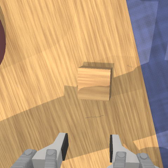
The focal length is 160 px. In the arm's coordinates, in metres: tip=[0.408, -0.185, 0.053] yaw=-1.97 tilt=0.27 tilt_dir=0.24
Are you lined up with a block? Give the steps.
Block: pixel (94, 83)
Spot straight below the gripper: (102, 110)
Offset right in the image ≈ -0.006 m
Offset up in the image ≈ 0.037 m
Image right, in the arm's axes = (cos(yaw), sin(yaw)) = (cos(-1.97), sin(-1.97)) = (-0.389, -0.921)
Image up, in the arm's axes = (-sin(yaw), cos(yaw)) = (0.921, -0.389)
Move = offset right × image right + offset up × image up = -0.006 × (-0.389, -0.921) + 0.037 × (0.921, -0.389) = (0.036, -0.009) m
Goal = tip + move = (0.408, -0.185) + (0.036, -0.009) = (0.444, -0.194) m
Distance to move = √(0.036² + (-0.009)²) = 0.037 m
Lined up (within 0.02 m)? 0.037 ≥ 0.02, so no
